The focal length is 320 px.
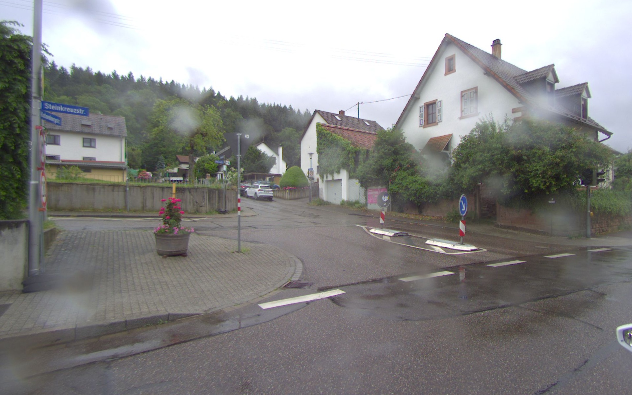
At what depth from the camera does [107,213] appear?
540 inches

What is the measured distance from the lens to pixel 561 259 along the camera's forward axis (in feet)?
47.4

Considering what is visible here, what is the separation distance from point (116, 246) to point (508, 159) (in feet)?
49.6

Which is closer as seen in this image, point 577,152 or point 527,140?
point 577,152

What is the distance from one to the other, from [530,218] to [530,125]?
420 cm

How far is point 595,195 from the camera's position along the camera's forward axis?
56.0 feet

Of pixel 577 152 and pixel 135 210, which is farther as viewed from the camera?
pixel 135 210

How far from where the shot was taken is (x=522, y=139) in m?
14.5

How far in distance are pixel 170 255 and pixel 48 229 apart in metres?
2.63

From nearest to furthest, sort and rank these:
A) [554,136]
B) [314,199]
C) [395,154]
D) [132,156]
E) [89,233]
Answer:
[89,233]
[554,136]
[395,154]
[314,199]
[132,156]

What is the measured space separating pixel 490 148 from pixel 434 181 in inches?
181

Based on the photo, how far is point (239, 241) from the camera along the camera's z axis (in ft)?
28.0

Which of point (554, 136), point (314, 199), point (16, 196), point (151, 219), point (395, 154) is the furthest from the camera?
point (314, 199)

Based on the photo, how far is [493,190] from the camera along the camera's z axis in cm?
1841

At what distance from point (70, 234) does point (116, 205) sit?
7.63 metres

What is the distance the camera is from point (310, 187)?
34.6 metres

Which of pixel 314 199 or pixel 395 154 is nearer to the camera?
pixel 395 154

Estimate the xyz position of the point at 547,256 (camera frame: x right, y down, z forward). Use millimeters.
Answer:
(10538, 2514, 14932)

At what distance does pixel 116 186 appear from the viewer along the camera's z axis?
49.5 feet

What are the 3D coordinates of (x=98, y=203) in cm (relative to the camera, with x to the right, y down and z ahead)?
(-998, 15, 1472)

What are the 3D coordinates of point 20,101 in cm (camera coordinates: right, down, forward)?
(-592, -188, 644)

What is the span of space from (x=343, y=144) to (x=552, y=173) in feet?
50.8

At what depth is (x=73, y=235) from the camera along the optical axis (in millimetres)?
8079
